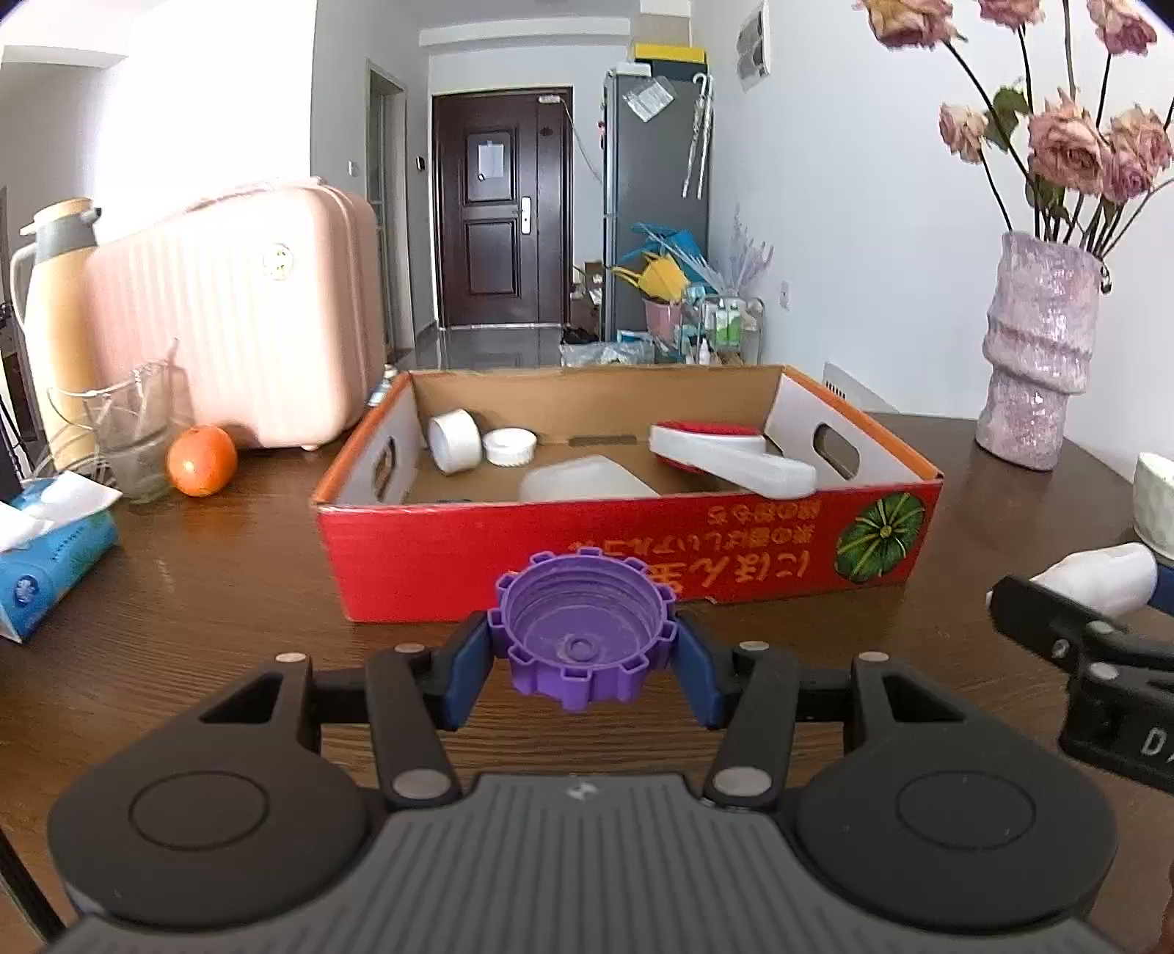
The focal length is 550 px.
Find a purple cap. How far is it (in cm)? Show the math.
Location: (580, 627)
Edge pixels: (493, 639), (672, 619)
Apparent size = sqrt((672 - 493)^2 + (639 - 619)^2) = 180 px
Real size ≈ 4.8 cm
Distance = focal length * real size / apparent size = 550 * 4.8 / 180 = 14.7 cm
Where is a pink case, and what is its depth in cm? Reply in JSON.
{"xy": [258, 282], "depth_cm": 36.7}
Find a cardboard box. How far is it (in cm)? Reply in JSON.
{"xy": [413, 551], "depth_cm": 23.9}
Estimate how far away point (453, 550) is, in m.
0.241
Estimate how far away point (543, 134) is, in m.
3.824
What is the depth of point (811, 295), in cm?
149.1
